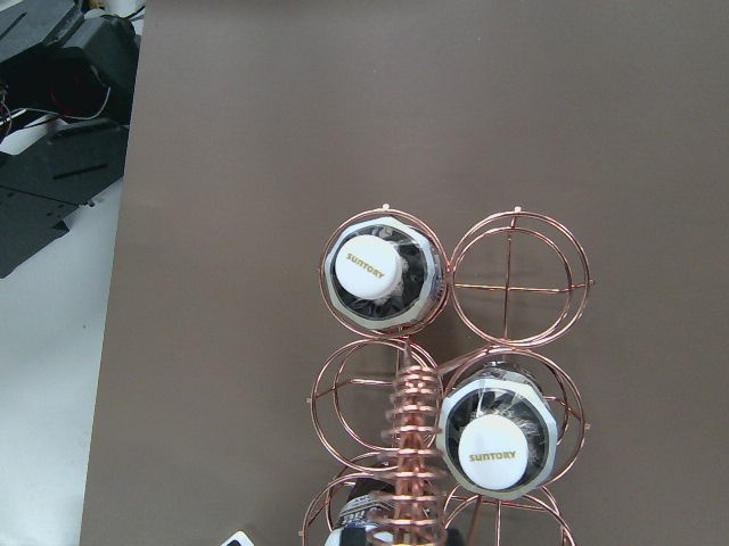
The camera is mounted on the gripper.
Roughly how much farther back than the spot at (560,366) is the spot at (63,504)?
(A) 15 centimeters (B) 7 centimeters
A
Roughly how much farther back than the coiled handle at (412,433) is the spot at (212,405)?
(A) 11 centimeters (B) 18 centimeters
B
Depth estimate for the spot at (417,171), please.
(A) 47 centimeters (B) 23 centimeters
A
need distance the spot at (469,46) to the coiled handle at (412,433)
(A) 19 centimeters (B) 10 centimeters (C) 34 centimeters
C
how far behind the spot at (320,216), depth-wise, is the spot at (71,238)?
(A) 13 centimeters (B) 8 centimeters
A
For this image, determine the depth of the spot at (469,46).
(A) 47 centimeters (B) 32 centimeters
A
